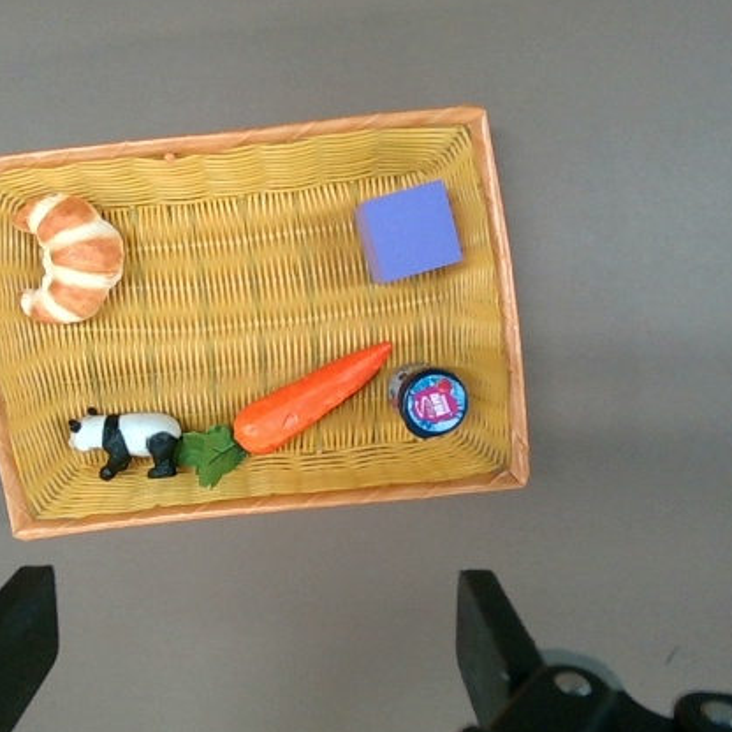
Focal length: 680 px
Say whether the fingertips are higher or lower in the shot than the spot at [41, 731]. higher
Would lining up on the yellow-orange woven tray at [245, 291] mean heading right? no
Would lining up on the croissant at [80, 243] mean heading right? no
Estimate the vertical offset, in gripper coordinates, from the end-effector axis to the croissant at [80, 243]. up: 11.2 centimeters
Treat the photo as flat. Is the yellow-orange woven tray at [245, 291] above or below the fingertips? above
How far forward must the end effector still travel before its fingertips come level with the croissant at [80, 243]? 35.2 centimeters
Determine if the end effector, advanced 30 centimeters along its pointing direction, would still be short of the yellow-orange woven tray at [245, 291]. yes
